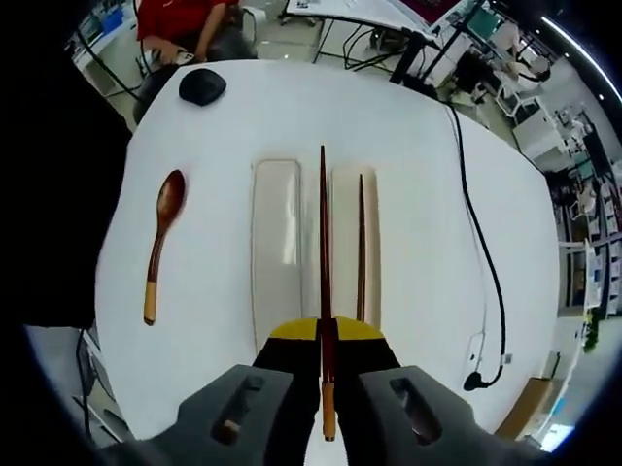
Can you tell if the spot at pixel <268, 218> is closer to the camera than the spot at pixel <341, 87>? Yes.
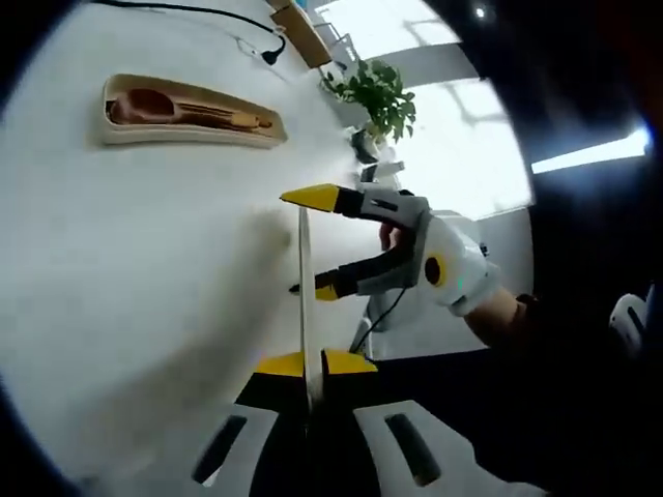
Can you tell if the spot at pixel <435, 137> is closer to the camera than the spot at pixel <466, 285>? No.
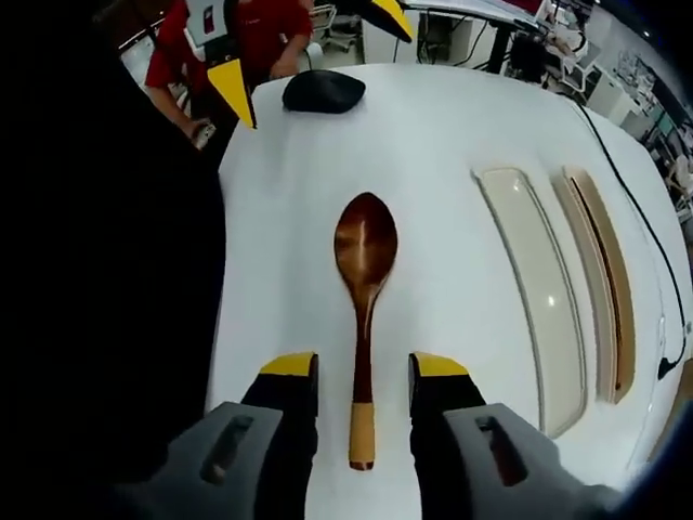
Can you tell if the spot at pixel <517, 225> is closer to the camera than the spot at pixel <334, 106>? Yes.
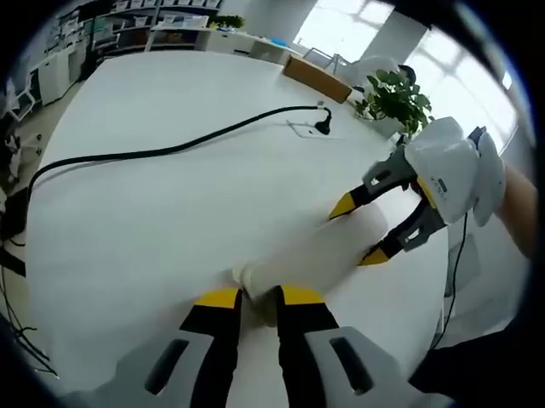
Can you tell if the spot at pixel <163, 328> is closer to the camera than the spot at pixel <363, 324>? Yes.
